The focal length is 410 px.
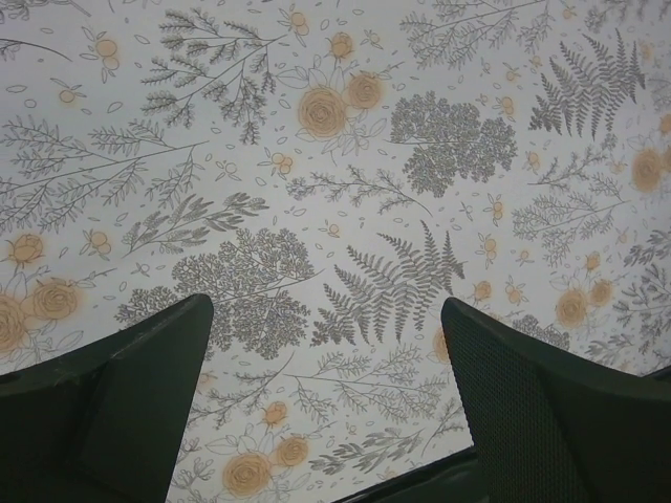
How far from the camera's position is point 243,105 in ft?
1.009

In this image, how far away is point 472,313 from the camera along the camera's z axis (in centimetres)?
12.1

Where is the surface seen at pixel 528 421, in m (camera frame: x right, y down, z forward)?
(0.041, 0.034, 0.084)

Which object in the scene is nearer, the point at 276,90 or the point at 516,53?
the point at 276,90

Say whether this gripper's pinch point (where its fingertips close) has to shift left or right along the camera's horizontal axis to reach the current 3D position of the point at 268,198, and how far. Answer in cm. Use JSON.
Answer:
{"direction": "left", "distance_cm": 4.4}

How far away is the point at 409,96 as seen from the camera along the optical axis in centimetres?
34.6

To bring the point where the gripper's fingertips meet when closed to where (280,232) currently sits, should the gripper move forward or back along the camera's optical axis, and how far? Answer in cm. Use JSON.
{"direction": "forward", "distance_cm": 17.7}

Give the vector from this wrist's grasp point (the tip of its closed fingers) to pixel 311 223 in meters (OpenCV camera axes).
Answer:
(-0.011, -0.043, 0.184)

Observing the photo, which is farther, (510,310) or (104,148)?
(510,310)

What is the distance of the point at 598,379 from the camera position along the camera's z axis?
0.243 feet

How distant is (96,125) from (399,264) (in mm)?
256

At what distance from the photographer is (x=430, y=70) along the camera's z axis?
1.147 feet

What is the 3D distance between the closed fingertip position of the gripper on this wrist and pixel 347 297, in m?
0.202

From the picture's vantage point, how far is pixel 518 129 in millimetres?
383

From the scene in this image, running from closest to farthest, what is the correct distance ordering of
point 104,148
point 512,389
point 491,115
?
point 512,389, point 104,148, point 491,115

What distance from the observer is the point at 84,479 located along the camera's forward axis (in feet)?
0.245

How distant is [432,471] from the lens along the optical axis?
39.6cm

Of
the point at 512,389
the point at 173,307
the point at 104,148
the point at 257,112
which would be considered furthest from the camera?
the point at 257,112

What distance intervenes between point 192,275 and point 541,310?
1.111 ft

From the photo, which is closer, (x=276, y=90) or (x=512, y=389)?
(x=512, y=389)

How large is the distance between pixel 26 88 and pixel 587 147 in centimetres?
48.1

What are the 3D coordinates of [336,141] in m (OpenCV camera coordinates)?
(0.007, -0.091, 0.332)

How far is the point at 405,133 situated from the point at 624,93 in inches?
10.07

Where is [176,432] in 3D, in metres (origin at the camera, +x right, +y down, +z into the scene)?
(-0.044, 0.051, 0.118)

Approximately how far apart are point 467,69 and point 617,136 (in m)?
0.191

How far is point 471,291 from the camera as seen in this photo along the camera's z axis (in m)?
0.387

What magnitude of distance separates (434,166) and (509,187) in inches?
3.26
